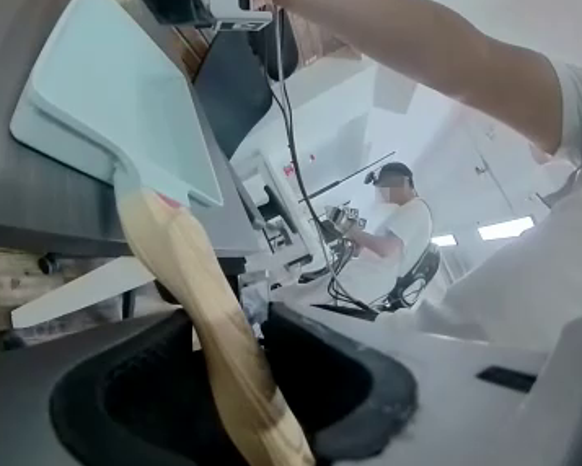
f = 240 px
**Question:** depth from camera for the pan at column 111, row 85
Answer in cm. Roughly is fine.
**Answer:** 13 centimetres

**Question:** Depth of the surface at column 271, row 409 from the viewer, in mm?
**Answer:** 88 millimetres

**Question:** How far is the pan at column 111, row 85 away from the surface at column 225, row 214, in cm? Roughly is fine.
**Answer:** 20 centimetres

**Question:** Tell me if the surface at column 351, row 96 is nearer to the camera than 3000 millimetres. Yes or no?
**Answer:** Yes

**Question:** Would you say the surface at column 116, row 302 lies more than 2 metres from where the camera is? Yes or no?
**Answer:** No

